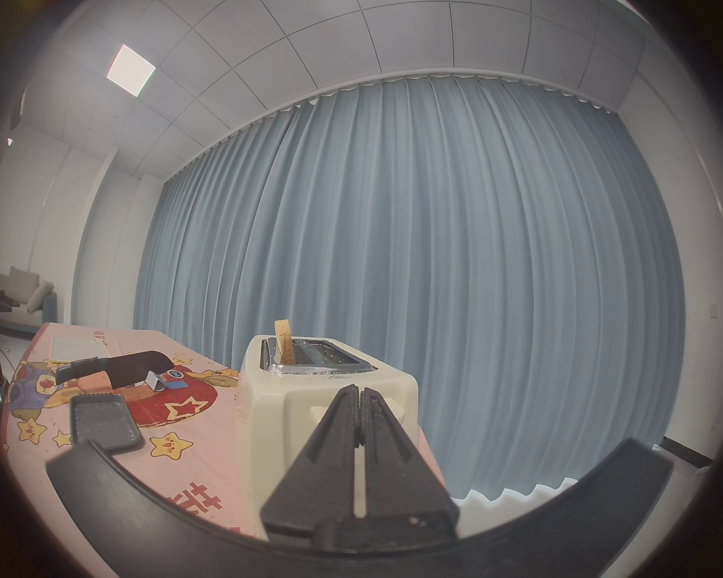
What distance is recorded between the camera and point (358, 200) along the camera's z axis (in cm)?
106.0

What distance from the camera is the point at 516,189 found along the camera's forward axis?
2.598 feet

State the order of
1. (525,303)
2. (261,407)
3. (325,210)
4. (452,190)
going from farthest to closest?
(325,210)
(452,190)
(525,303)
(261,407)

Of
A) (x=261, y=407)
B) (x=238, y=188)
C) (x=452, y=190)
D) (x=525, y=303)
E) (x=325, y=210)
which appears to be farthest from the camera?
(x=238, y=188)

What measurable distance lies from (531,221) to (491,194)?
0.24 metres

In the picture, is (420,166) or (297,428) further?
(420,166)

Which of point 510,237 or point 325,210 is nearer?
point 510,237

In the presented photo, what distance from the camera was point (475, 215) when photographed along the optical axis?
2.786 feet

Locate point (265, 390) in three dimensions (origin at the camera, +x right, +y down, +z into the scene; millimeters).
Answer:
(-52, 55, 92)

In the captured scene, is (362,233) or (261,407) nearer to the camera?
(261,407)

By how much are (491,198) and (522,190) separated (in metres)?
0.20

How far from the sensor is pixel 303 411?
0.310 ft

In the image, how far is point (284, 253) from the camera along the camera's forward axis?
114.6 cm

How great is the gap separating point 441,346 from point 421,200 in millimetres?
732

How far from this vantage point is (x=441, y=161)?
37.18 inches

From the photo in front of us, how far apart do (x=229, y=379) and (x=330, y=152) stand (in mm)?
1397

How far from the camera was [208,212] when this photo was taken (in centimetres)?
149.7

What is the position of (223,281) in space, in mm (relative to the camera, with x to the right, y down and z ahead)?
(-1001, -48, 1239)

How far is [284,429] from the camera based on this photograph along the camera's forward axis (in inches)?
3.48

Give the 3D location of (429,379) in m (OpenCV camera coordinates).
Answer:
(0.311, 0.415, 0.817)

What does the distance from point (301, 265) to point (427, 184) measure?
2.704 ft

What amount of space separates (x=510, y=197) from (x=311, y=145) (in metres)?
1.37

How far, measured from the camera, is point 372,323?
92.8 centimetres
